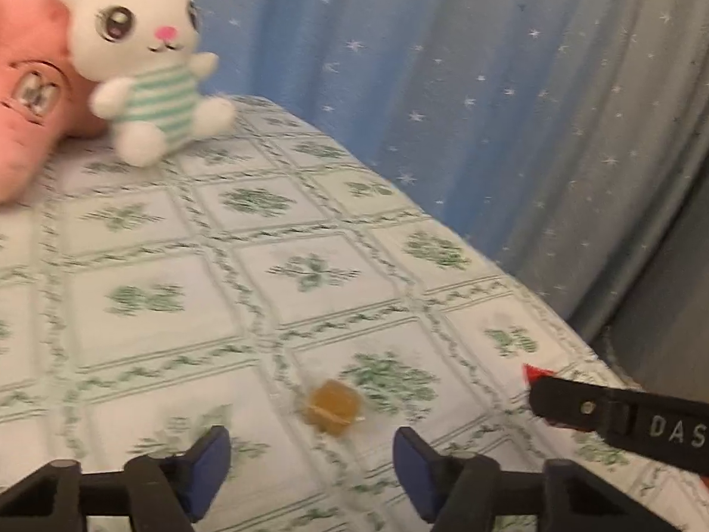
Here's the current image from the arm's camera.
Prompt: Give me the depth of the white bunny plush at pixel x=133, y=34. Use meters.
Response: Close to 0.257m.

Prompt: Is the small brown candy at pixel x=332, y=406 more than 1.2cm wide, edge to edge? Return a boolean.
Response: true

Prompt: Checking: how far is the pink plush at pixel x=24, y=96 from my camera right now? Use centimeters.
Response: It's about 26.0cm away.

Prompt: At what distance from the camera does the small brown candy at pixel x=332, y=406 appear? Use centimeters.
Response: Somewhere near 19.3cm.

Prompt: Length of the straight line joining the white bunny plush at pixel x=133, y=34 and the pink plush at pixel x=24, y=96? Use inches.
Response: My estimate is 3.9in.

